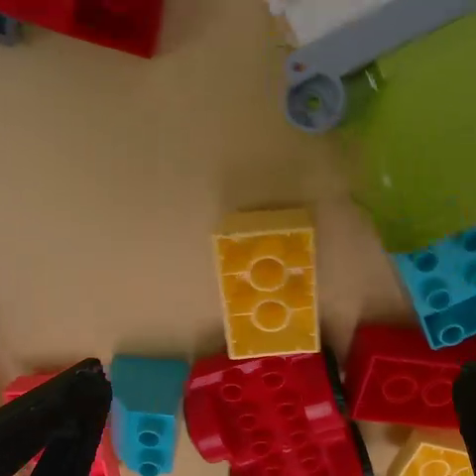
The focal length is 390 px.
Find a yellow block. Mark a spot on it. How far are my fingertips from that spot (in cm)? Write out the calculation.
Where the fingertips would meet: pixel (280, 382), depth ≈ 9.5 cm
Yellow block: pixel (268, 284), depth ≈ 13.1 cm
Ahead = object depth - fingertip depth = 13.1 - 9.5 = 3.6 cm
Right of the fingertips ≈ -0.4 cm
Down from the fingertips ≈ -2.0 cm
Distance = sqrt(ahead^2 + right^2 + down^2) = sqrt(3.6^2 + (-0.4)^2 + (-2.0)^2) = 4.1 cm
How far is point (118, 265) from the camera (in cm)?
15.0
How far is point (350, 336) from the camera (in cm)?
16.5
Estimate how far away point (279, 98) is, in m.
0.130
